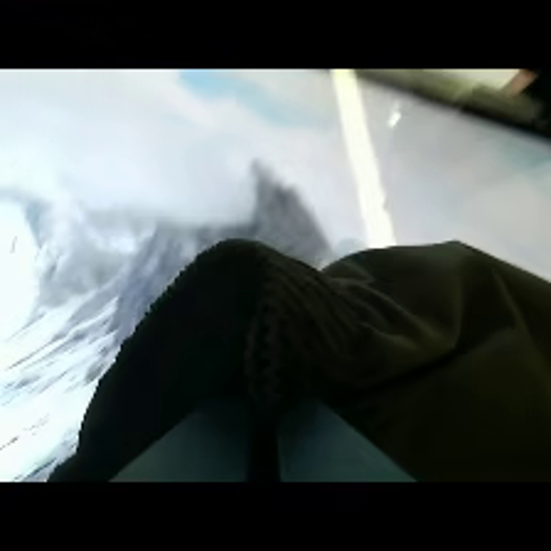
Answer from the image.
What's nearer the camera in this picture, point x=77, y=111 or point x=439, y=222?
point x=77, y=111
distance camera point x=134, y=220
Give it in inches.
27.7 in
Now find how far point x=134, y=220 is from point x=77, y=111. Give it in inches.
6.1 in
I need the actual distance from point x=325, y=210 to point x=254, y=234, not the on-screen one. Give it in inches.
4.8 in
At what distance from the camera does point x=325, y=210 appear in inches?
32.3 in
